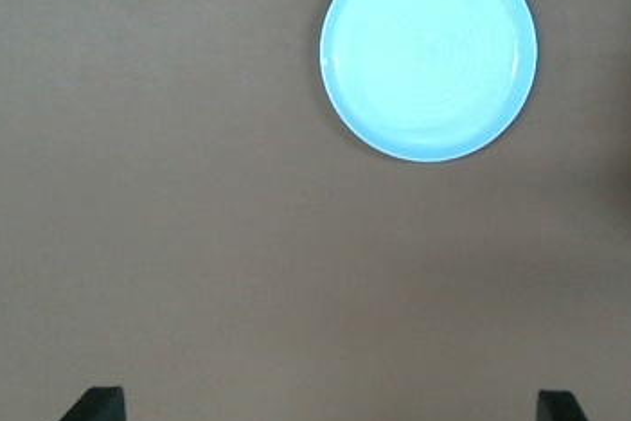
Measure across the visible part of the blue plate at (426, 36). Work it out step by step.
Real size ≈ 18.6 cm
Edge pixels: (320, 52), (536, 52)
Size in pixels = 536 - 320 = 216 px
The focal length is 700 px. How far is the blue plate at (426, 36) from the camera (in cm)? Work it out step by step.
Distance from the camera = focal length × real size / size in pixels = 700 × 18.6 / 216 = 60.3 cm
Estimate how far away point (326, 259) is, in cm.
63.6
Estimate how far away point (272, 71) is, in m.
0.615
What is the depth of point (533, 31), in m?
0.599
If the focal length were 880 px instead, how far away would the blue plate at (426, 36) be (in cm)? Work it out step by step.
Distance from the camera = focal length × real size / size in pixels = 880 × 18.6 / 216 = 75.8 cm
